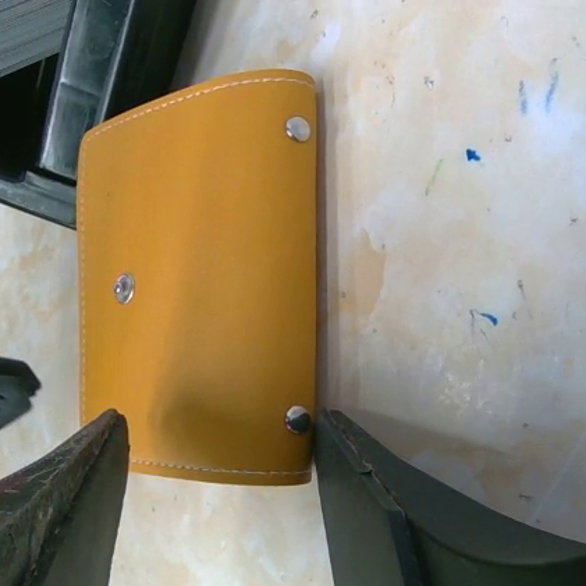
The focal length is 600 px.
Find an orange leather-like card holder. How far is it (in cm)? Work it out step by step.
Pixel: (198, 166)
Endpoints: (194, 479), (197, 85)
Size in pixels = √((197 - 194)² + (479 - 85)²) = 394 px
Real size ≈ 10.3 cm
Distance = focal length · real size / size in pixels = 600 · 10.3 / 394 = 15.7 cm
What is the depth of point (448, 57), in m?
0.130
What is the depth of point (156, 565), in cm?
21.9
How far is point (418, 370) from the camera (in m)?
0.134
